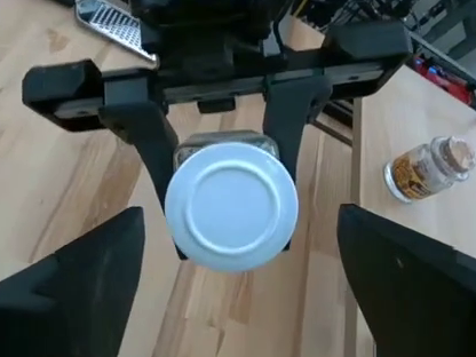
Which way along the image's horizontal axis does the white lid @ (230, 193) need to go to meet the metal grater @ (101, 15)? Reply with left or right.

left

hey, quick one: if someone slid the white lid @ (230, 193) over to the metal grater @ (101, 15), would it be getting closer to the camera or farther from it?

farther

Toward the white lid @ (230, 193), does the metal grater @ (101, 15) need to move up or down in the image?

down

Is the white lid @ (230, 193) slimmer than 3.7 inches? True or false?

true

